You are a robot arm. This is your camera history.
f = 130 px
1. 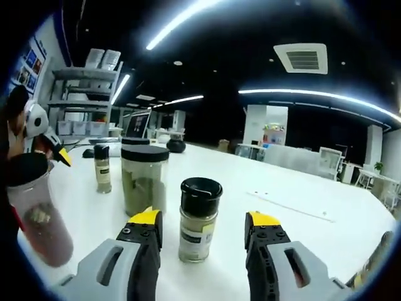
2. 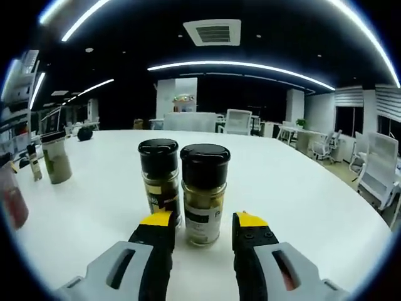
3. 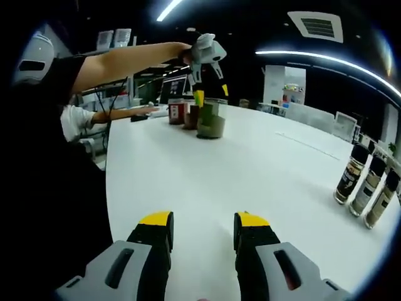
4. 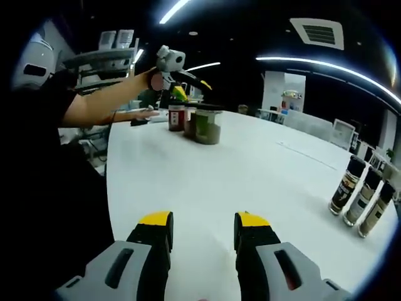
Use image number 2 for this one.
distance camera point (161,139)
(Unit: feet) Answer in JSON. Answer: {"value_ft": 0.4}
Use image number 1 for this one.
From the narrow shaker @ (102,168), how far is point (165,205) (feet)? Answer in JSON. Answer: {"value_ft": 0.5}
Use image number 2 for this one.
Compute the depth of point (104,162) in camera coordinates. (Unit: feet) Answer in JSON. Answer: {"value_ft": 1.1}
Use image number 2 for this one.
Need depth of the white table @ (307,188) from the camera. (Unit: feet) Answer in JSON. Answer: {"value_ft": 0.8}
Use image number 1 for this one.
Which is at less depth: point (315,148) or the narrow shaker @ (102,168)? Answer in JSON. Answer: {"value": "narrow shaker @ (102,168)"}
